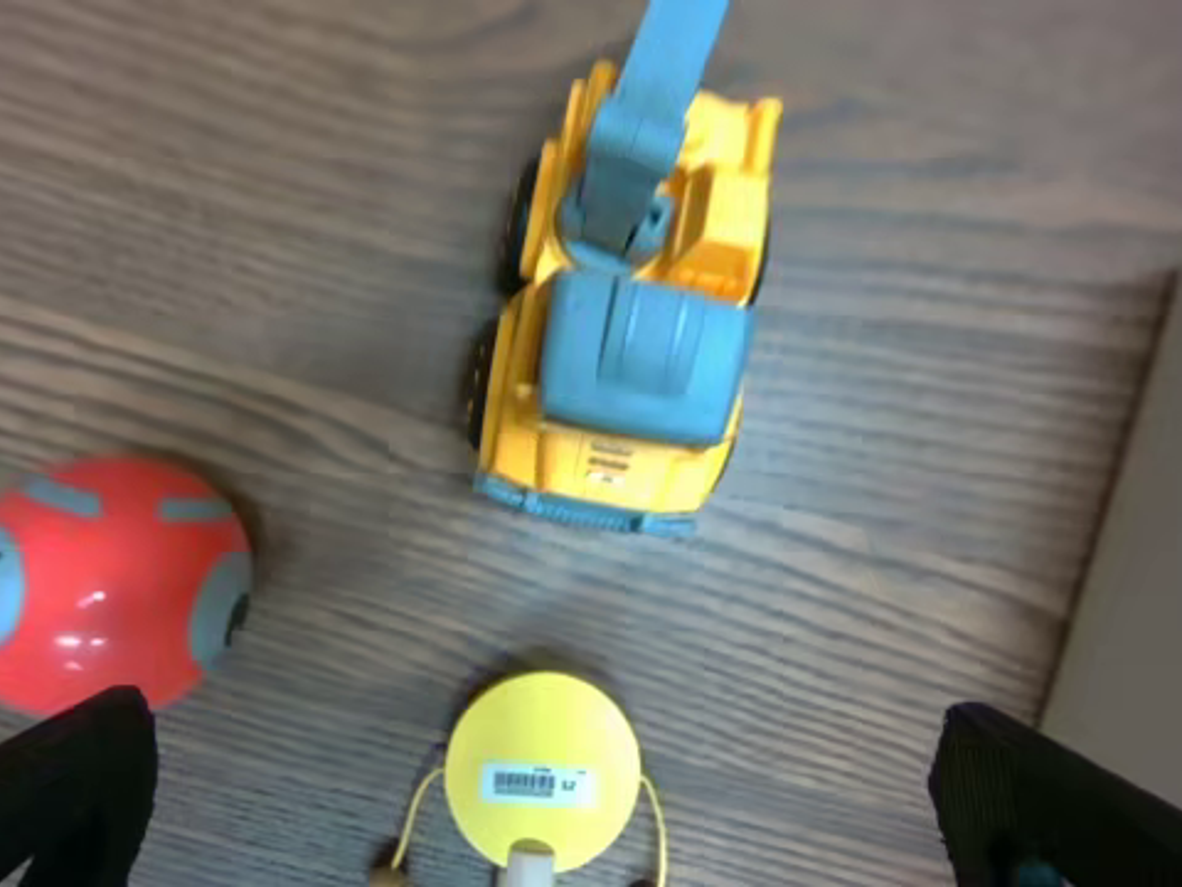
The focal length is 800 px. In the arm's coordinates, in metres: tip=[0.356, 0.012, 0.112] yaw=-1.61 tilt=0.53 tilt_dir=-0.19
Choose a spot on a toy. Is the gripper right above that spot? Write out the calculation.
Toy: at (99, 582)
Where the gripper would land: (505, 603)
Offset right in the image ≈ -0.079 m
Offset up in the image ≈ 0.011 m
Image right, in the arm's axes = (cos(yaw), sin(yaw)) = (cos(-1.61), sin(-1.61)) = (-0.039, -0.999)
Image up, in the arm's axes = (-sin(yaw), cos(yaw)) = (0.999, -0.039)
Move = offset right × image right + offset up × image up = -0.079 × (-0.039, -0.999) + 0.011 × (0.999, -0.039) = (0.014, 0.078) m
Goal = tip + move = (0.356, 0.012) + (0.014, 0.078) = (0.370, 0.090) m
Length of the move = √(0.014² + 0.078²) = 0.079 m
Lined up (within 0.02 m)? 0.079 ≥ 0.02, so no
